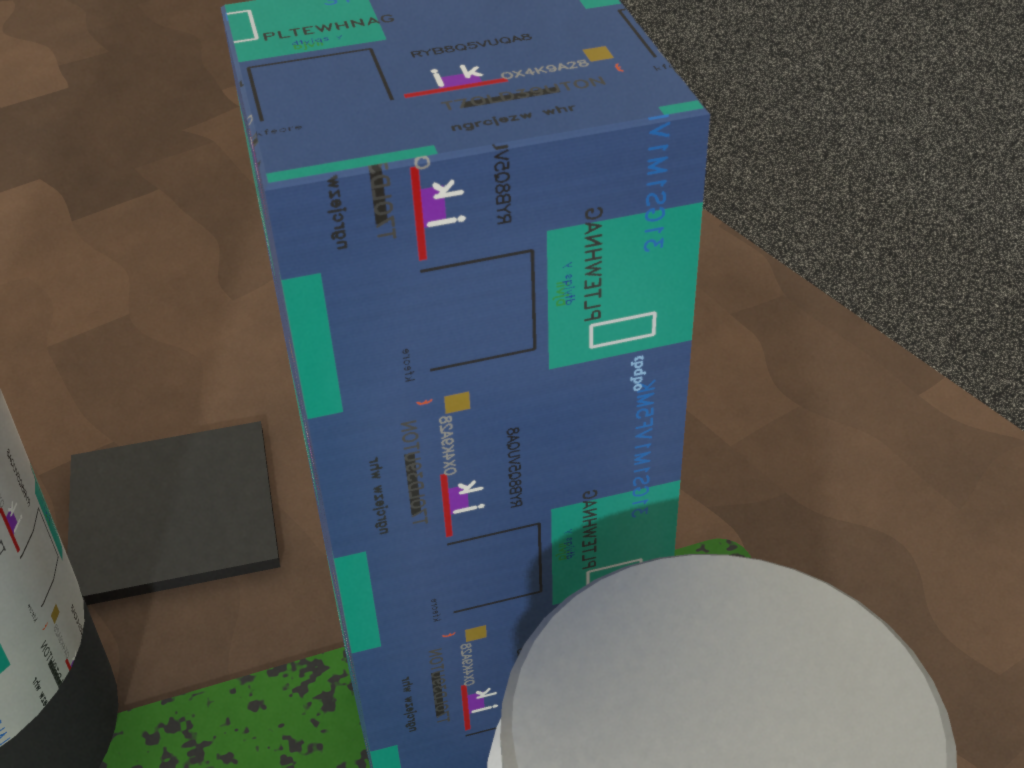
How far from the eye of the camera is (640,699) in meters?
0.213

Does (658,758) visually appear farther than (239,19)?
No

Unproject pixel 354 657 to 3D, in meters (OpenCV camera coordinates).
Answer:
(-0.033, 0.058, 0.270)

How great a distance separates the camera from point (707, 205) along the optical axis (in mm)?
1929

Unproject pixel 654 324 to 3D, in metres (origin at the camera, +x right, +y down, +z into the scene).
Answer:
(0.026, -0.011, 0.232)

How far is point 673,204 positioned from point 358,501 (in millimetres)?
81

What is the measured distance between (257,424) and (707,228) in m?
0.216

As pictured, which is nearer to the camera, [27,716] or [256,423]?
[27,716]

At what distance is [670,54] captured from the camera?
2295mm

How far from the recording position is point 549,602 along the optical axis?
276 millimetres

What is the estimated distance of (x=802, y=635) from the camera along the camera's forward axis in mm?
222

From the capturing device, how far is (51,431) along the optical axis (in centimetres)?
46.9

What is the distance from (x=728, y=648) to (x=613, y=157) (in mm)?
86

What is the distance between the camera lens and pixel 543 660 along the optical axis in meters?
0.220

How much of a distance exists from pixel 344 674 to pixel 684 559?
17.6 cm

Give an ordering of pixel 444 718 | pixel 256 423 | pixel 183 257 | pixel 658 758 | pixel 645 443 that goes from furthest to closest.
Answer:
pixel 183 257
pixel 256 423
pixel 444 718
pixel 645 443
pixel 658 758

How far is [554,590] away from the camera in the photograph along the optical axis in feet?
0.898
